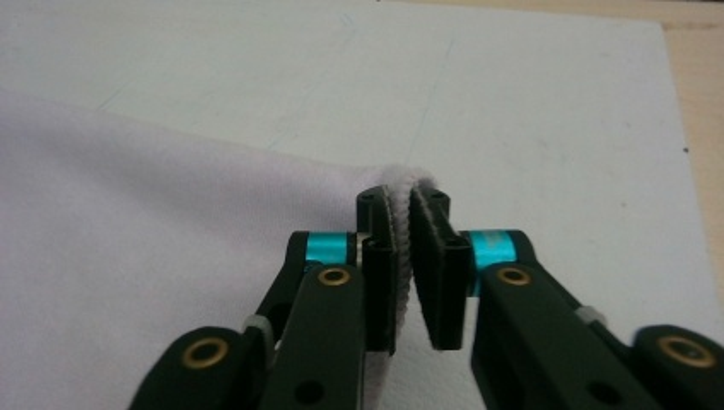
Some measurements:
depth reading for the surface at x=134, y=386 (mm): 128
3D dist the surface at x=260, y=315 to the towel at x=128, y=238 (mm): 134
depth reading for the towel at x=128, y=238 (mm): 169
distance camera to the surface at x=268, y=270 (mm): 142
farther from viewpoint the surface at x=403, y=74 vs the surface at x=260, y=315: surface at x=403, y=74
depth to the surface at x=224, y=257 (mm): 152
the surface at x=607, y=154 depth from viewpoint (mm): 174
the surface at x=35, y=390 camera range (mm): 131
